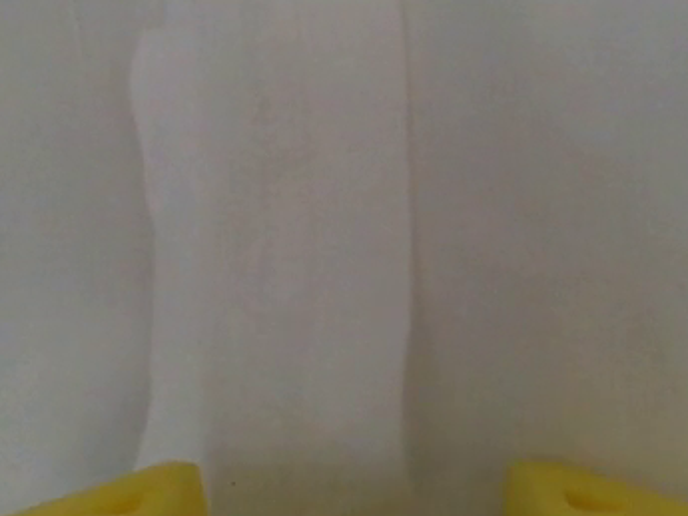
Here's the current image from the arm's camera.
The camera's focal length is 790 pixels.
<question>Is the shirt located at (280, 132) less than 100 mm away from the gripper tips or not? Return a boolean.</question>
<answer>true</answer>
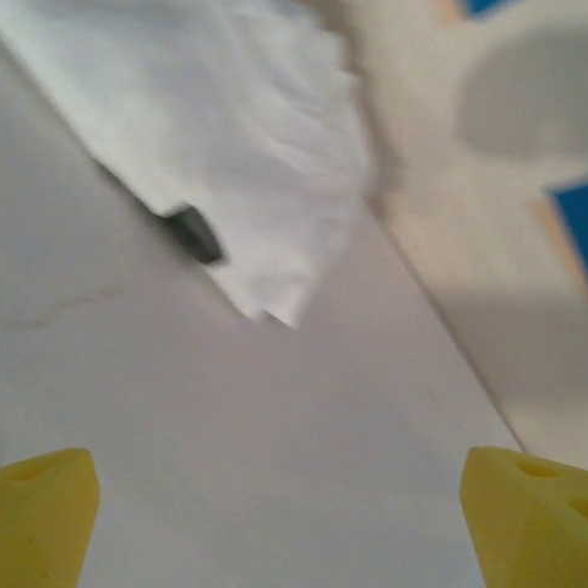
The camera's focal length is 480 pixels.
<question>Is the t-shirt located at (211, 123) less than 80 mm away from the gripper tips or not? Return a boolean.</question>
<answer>false</answer>
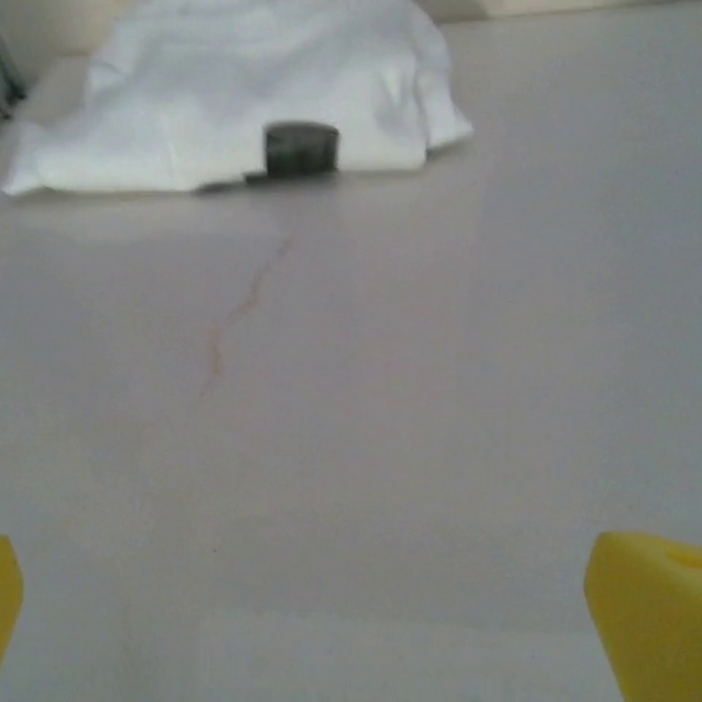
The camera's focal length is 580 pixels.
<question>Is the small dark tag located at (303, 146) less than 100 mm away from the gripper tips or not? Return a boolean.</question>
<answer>false</answer>
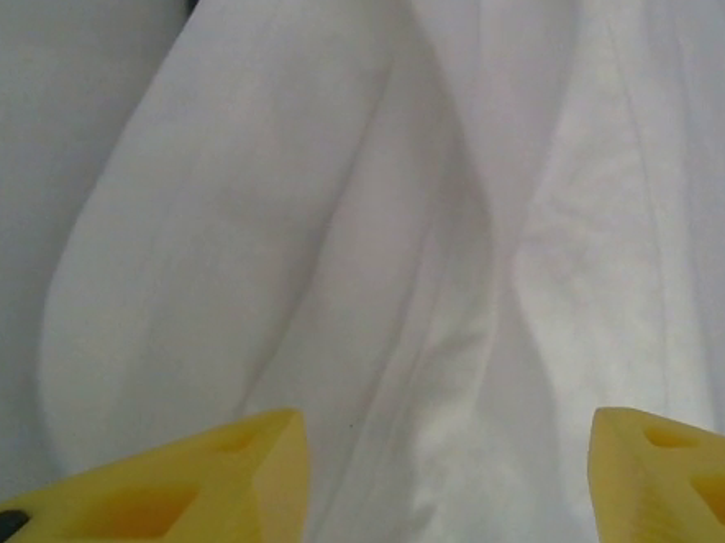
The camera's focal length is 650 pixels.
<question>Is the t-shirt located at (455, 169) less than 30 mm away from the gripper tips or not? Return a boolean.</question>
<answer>false</answer>
